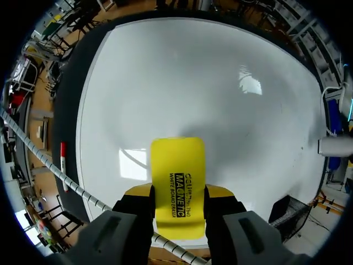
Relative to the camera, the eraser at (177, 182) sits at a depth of 93 mm.
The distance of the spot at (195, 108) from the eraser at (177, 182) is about 124 mm.
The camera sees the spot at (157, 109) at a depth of 182 mm.
